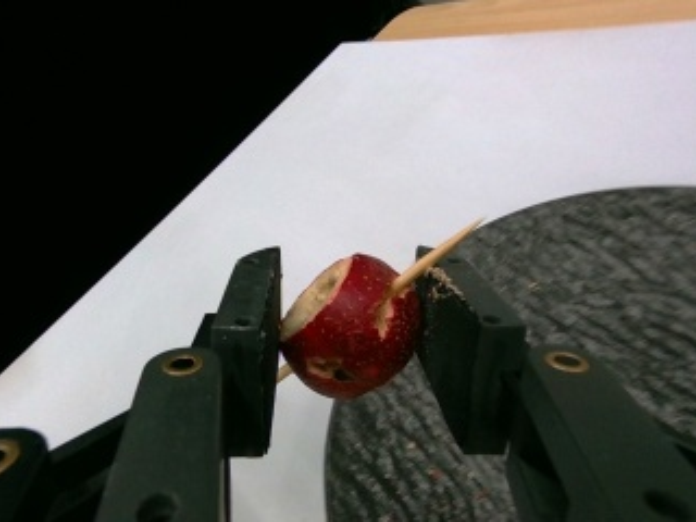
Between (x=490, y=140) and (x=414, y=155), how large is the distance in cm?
5.3

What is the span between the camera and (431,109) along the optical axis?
0.363m

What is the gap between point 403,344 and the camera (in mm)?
92

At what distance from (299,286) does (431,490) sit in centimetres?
15.7

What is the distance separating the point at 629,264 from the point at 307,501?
0.549 feet

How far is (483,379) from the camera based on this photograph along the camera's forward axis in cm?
7.5

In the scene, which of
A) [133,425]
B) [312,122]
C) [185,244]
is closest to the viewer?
[133,425]

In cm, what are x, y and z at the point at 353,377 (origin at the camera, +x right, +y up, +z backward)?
(0.1, -2.2, -9.0)

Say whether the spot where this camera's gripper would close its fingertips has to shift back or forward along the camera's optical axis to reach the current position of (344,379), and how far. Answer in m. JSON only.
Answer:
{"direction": "back", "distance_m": 0.023}

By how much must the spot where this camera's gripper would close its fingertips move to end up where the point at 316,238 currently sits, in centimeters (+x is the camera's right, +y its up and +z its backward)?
(-2.4, 2.4, -21.5)

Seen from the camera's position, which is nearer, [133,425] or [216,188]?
[133,425]

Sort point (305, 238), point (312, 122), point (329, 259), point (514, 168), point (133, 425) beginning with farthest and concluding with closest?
1. point (312, 122)
2. point (305, 238)
3. point (329, 259)
4. point (514, 168)
5. point (133, 425)

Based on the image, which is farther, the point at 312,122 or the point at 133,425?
the point at 312,122

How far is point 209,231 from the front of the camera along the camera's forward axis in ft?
1.325

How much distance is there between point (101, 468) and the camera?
0.206ft

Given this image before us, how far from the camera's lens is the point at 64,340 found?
401mm

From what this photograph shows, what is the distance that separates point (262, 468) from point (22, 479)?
0.195 metres

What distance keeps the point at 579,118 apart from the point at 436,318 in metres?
0.244

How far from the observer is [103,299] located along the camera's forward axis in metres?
0.417

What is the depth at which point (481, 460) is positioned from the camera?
0.177 meters

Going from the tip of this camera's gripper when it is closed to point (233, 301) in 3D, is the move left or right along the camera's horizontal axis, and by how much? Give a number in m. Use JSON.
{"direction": "left", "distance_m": 0.021}

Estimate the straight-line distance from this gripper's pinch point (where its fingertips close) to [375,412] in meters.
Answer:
0.104

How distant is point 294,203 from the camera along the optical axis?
0.369 m

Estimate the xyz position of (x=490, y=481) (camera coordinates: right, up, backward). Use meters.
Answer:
(0.050, -0.078, -0.170)

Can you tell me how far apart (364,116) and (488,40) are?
0.378 ft

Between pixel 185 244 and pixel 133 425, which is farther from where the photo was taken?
pixel 185 244

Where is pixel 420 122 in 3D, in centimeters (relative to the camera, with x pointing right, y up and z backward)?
(5.4, 10.4, -35.9)
